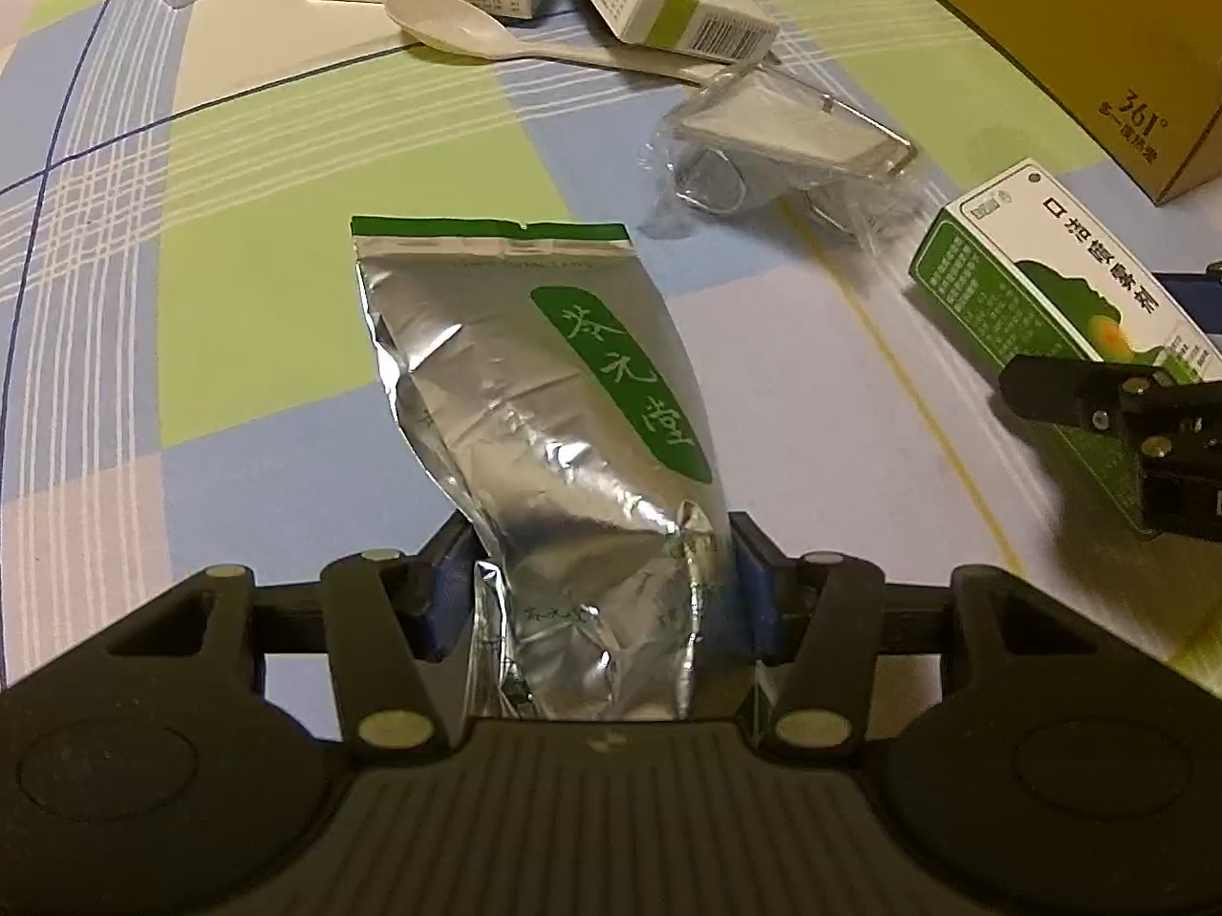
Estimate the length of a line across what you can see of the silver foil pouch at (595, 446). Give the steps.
Real size ≈ 5.3 cm
Endpoints: (442, 487), (705, 418)
Apparent size = √((705 − 442)² + (487 − 418)²) = 272 px
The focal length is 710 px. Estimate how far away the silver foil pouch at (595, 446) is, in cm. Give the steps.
Depth = focal length × real size ÷ apparent size = 710 × 5.3 ÷ 272 = 13.8 cm
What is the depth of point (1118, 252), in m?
0.181
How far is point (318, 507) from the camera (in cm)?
18.0
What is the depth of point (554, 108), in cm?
27.0
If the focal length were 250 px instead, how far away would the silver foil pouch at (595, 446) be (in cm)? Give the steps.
Depth = focal length × real size ÷ apparent size = 250 × 5.3 ÷ 272 = 4.9 cm
